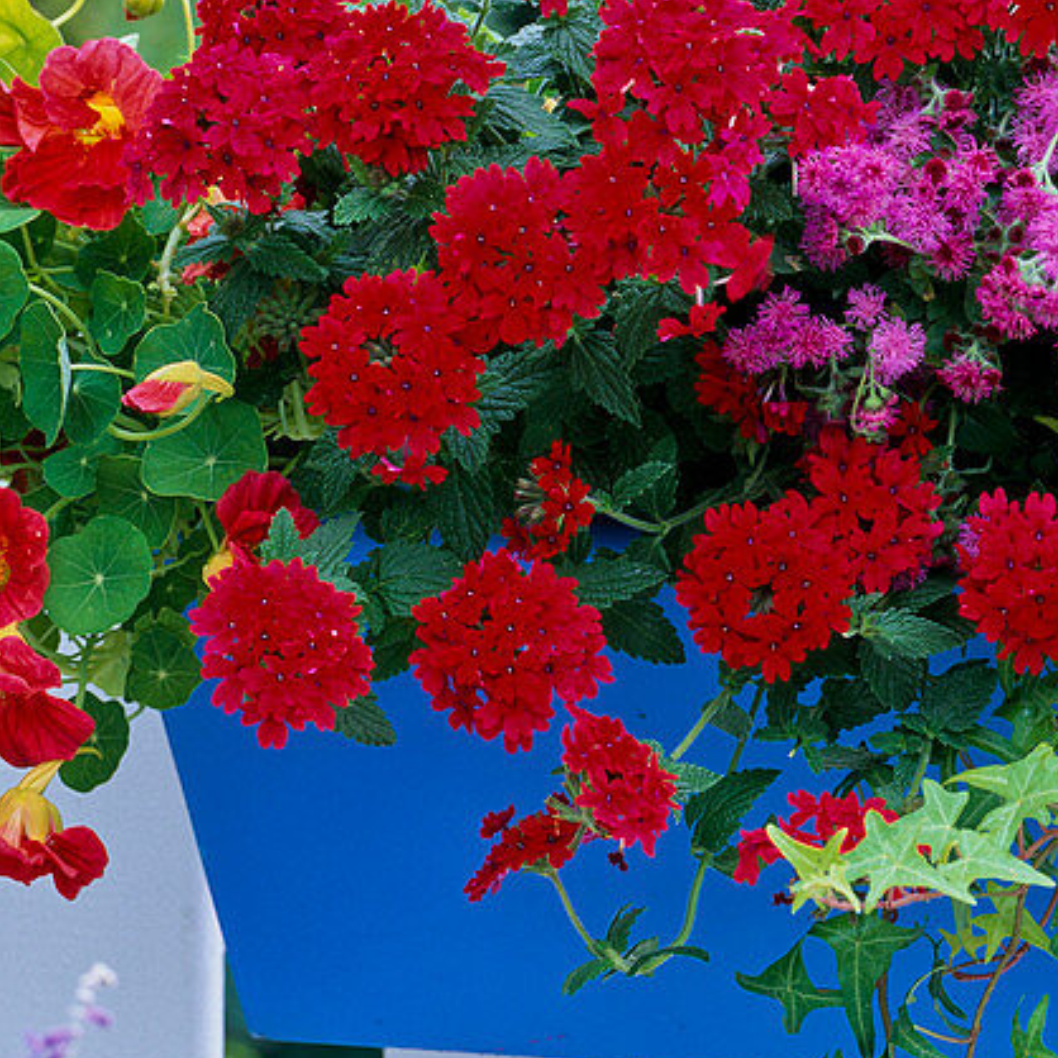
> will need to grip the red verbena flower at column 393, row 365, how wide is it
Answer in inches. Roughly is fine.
2
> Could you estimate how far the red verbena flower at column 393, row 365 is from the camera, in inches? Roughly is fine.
46
